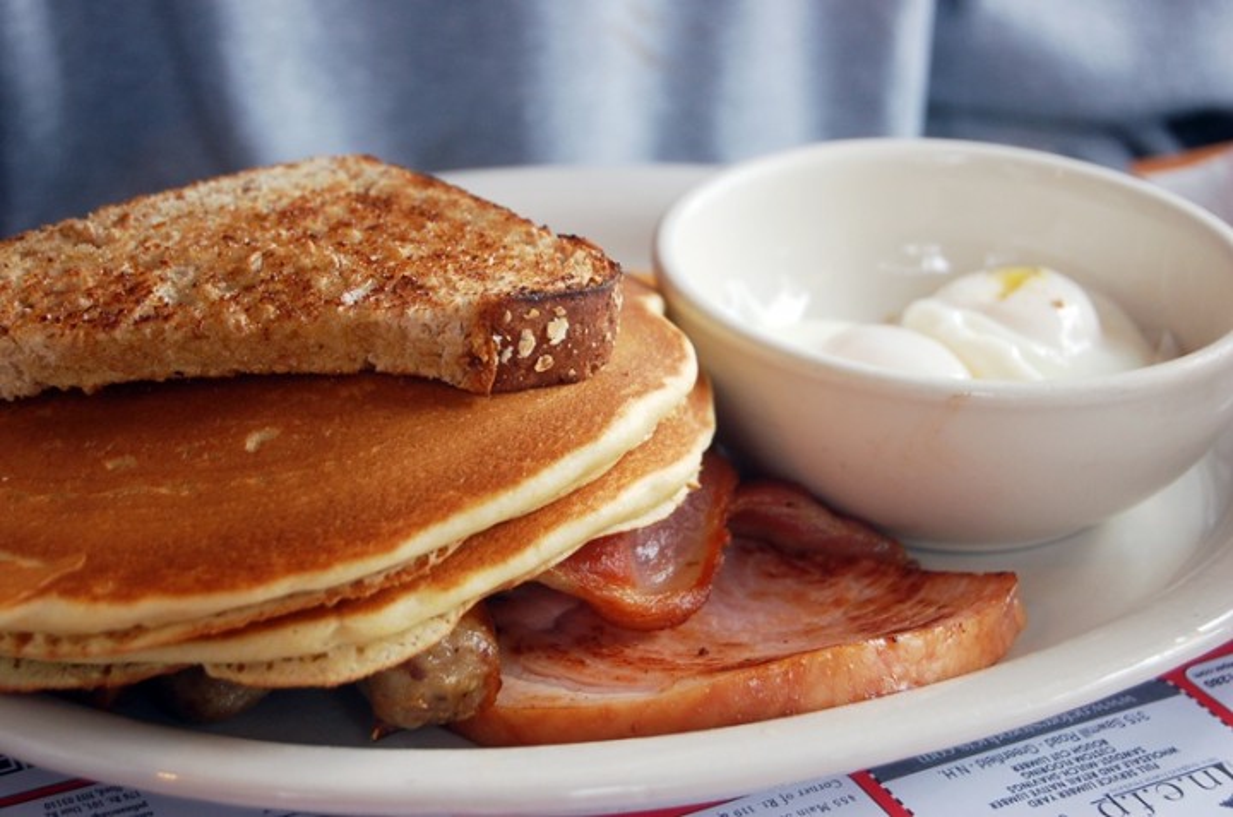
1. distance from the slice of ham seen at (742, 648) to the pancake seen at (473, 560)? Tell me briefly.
The distance is about 5.5 cm.
